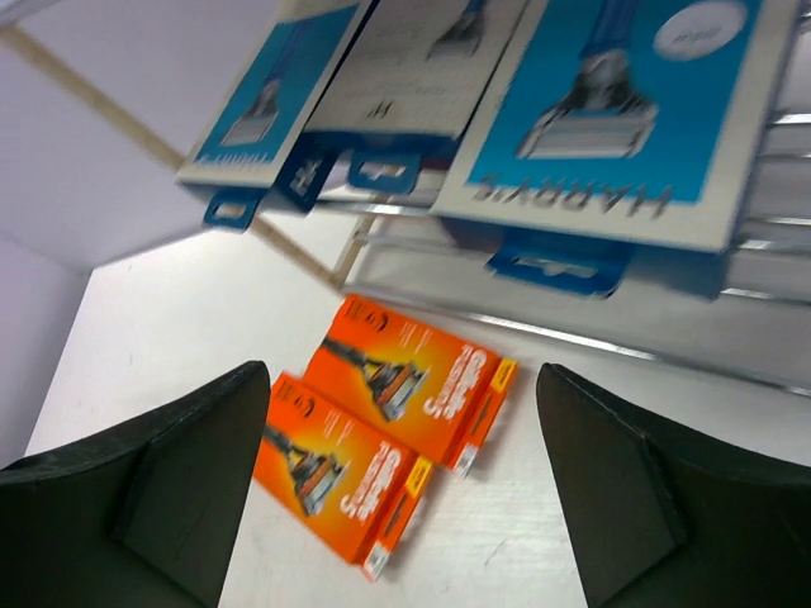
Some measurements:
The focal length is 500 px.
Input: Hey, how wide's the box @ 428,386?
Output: roughly 9.8cm
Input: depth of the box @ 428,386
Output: roughly 41.3cm
